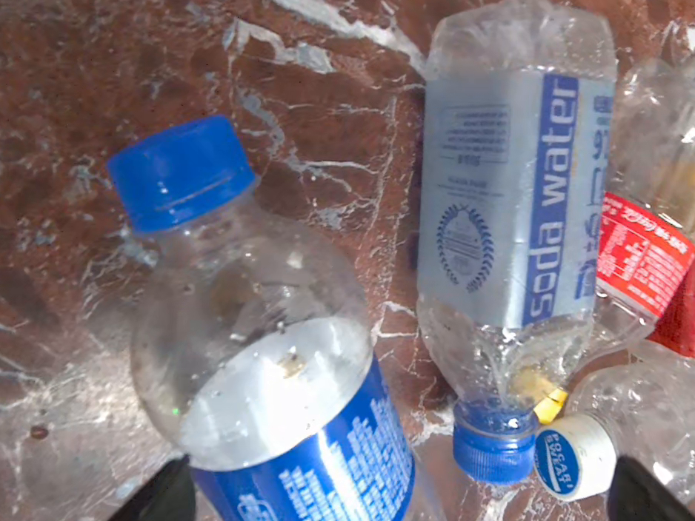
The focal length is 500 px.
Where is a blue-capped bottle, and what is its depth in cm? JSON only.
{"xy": [257, 378], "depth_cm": 11.1}
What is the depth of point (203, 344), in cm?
11.0
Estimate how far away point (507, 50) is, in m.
0.154
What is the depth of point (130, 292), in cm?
14.9
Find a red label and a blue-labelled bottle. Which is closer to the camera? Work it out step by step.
Red label: at (647, 251), depth ≈ 19.7 cm
Blue-labelled bottle: at (519, 72), depth ≈ 15.2 cm
Comparison: 15.2 < 19.7
Closer to the camera: blue-labelled bottle
